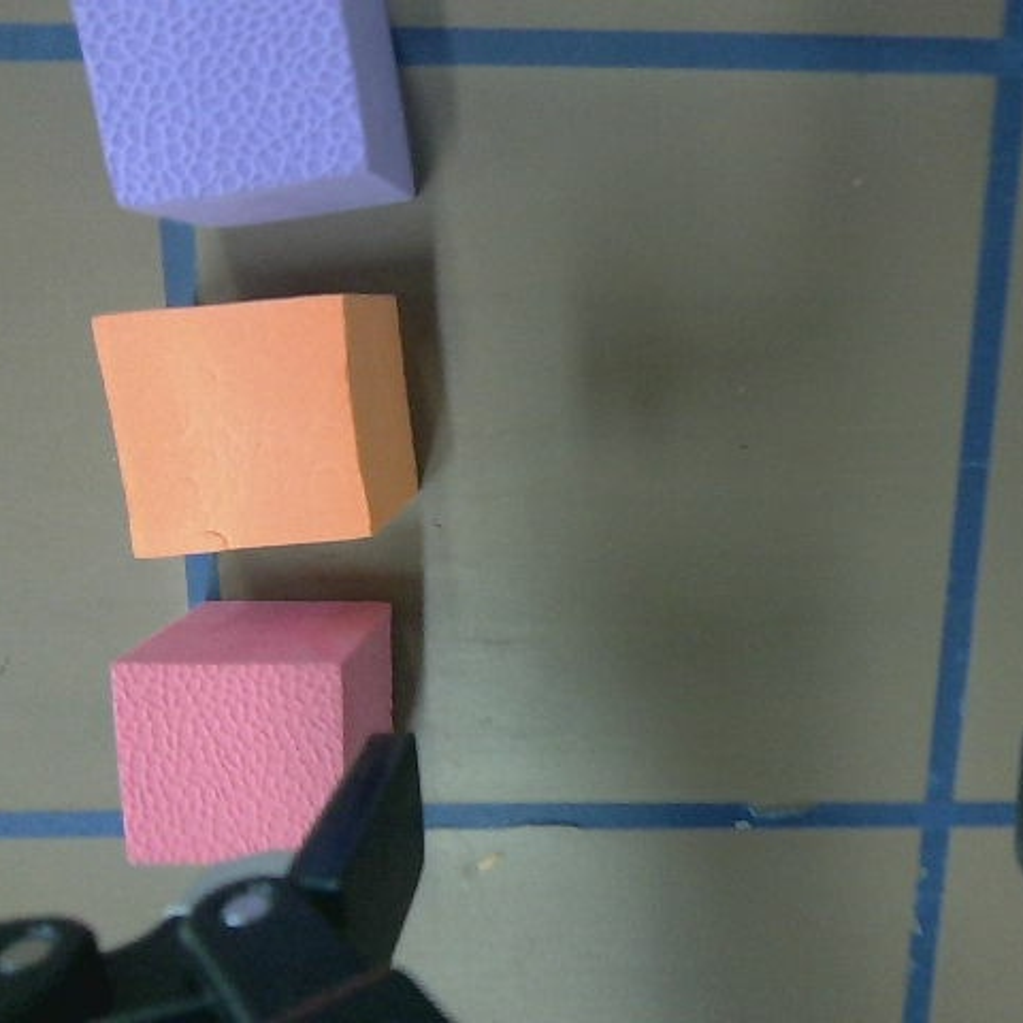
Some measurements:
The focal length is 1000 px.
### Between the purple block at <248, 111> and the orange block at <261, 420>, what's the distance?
approximately 72 mm

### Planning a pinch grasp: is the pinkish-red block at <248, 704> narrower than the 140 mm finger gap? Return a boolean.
true

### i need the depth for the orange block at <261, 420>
approximately 247 mm

